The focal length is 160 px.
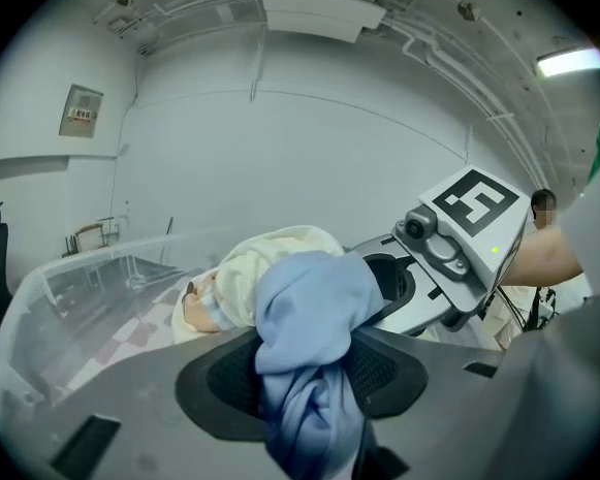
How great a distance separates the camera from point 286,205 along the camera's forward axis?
1.498m

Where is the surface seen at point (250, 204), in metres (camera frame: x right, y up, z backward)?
(-0.487, 0.350, -1.486)

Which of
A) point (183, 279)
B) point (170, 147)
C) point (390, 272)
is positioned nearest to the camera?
point (390, 272)

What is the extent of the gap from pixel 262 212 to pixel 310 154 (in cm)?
71.4

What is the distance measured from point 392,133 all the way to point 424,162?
48.9cm

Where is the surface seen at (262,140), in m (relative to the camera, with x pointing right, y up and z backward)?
(-0.346, 0.937, -1.323)

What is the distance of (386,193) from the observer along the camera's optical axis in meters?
1.469

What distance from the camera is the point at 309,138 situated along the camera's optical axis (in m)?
1.326

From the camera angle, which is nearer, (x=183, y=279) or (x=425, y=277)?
(x=425, y=277)

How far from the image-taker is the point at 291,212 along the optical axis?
4.972 ft

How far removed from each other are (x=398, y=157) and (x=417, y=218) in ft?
5.779

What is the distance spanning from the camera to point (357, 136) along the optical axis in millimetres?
1317

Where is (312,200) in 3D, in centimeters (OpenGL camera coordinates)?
(12.0, 38.1, -148.9)

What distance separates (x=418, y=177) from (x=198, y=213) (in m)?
2.402

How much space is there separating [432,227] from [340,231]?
1.506 m

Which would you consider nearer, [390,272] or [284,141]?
[390,272]

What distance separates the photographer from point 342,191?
1466 mm

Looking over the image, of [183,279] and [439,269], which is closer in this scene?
[439,269]

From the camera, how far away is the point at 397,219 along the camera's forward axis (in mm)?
1544

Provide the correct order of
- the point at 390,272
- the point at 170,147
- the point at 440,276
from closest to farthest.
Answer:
the point at 440,276, the point at 390,272, the point at 170,147

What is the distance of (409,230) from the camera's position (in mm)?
124

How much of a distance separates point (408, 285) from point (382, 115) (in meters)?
1.886

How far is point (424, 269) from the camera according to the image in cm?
10.8
